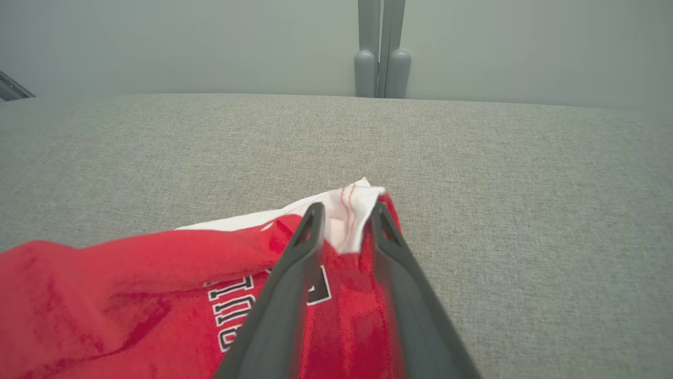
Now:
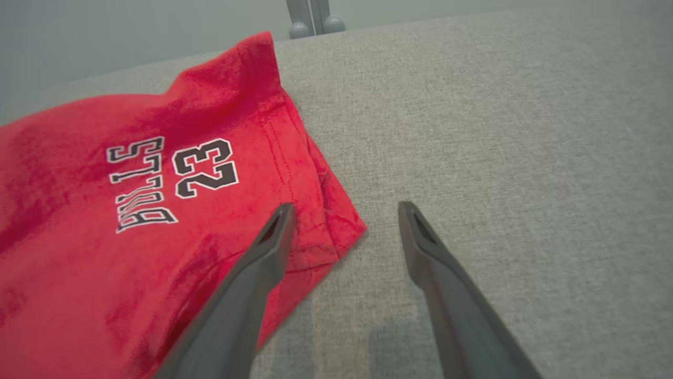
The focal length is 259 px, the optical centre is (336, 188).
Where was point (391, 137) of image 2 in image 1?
[479, 276]
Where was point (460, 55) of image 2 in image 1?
[551, 185]
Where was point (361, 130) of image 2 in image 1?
[450, 261]
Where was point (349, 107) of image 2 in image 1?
[439, 228]
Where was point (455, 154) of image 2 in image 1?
[537, 312]
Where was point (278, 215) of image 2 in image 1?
on the gripper
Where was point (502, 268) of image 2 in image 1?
out of view
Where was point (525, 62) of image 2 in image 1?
[614, 210]
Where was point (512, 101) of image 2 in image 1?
[597, 258]
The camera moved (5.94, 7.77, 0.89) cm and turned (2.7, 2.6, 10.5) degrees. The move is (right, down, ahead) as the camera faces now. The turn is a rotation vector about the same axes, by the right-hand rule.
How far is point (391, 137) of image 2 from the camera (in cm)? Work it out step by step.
Same point in image 1: (479, 276)
Lens distortion: small
With the camera's turn undone = (479, 276) rotated by (-2.7, -2.6, -10.5) degrees = (480, 261)
Disparity in y = 261 - 137 = 124 px
Pixels from centre = 261 - 188 = 73 px
Depth = (focal length × move down - pixels from centre × move ahead) / disparity = (259 × 7.77 - 73 × 0.89) / 124 = (2012.43 - 64.97) / 124 = 1947.46 / 124 = 15.7 cm
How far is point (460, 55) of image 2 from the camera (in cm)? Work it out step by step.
Same point in image 1: (551, 185)
Lens distortion: small
With the camera's turn undone = (551, 185) rotated by (-2.7, -2.6, -10.5) degrees = (528, 160)
Disparity in y = 160 - 55 = 105 px
Pixels from centre = 160 - 188 = -28 px
Depth = (focal length × move down - pixels from centre × move ahead) / disparity = (259 × 7.77 - (-28) × 0.89) / 105 = (2012.43 - (-24.92)) / 105 = 2037.35 / 105 = 19.4 cm
